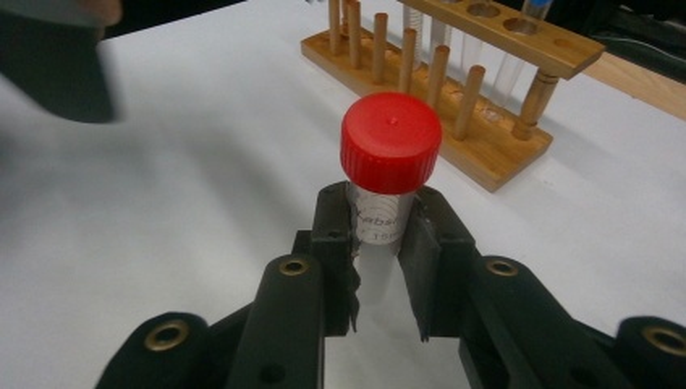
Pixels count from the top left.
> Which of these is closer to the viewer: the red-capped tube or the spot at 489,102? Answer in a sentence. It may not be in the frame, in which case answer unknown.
That's the red-capped tube.
